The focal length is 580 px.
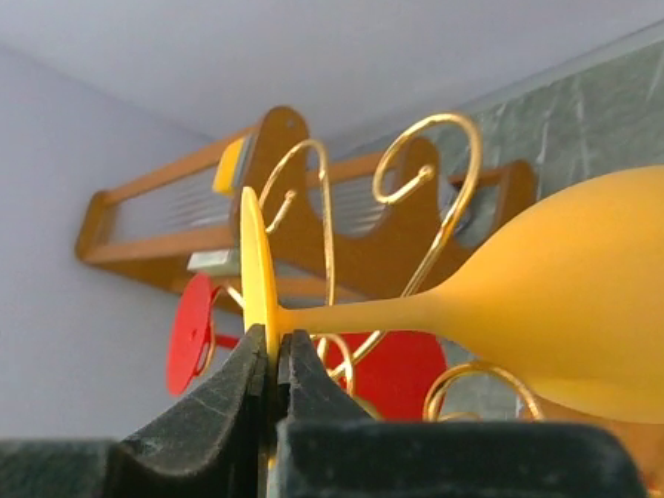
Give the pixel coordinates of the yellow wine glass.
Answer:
(620, 300)

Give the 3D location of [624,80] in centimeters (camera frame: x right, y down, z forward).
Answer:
(27.8, -16.0, 56.9)

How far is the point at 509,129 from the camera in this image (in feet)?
2.174

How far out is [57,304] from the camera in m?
0.784

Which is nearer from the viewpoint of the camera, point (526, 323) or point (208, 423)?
point (208, 423)

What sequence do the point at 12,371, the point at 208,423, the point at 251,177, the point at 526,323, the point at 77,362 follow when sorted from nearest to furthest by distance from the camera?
the point at 208,423 → the point at 526,323 → the point at 251,177 → the point at 12,371 → the point at 77,362

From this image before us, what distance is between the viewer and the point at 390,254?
18.95 inches

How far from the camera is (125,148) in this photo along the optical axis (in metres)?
0.873

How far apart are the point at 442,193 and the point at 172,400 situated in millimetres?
519

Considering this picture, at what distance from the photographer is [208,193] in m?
0.520

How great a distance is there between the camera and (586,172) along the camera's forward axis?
566 millimetres

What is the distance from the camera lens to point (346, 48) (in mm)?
698

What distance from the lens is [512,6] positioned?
597 millimetres

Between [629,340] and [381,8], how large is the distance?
0.550 m

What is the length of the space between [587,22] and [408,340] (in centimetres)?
40.6

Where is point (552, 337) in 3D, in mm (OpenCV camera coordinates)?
(61, 25, 164)

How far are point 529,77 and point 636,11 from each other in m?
0.124

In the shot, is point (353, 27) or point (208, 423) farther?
point (353, 27)
